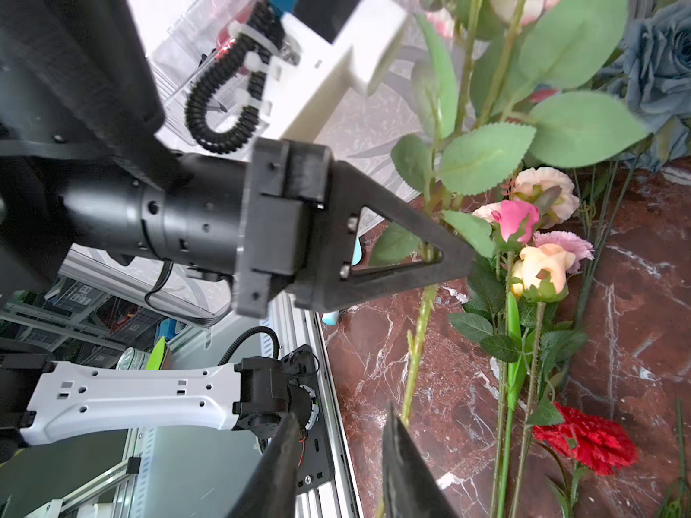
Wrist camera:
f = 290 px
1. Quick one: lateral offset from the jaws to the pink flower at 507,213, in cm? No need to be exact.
20 to the right
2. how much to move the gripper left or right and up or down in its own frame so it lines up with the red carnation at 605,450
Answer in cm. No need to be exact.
23 to the right; 16 down
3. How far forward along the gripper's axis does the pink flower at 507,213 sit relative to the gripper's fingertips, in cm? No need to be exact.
28
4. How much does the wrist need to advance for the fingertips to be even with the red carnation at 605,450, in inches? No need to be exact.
4
